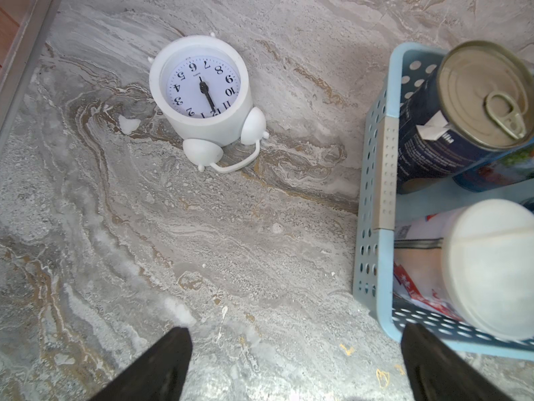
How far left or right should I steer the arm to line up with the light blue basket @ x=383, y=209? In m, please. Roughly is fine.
right 0.06 m
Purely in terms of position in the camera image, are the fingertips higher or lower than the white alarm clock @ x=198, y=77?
lower
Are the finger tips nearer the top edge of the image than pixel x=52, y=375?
yes
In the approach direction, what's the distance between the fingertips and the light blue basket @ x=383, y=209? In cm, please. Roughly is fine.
7 cm
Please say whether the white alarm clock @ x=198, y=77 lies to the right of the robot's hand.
no
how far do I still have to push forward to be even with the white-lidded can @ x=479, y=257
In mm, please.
27 mm
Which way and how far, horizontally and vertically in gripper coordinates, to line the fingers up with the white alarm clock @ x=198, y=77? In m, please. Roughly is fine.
left 0.09 m, then up 0.09 m
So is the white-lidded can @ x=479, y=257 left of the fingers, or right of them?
right
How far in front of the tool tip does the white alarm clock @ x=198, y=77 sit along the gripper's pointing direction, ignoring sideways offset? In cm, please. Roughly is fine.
18 cm
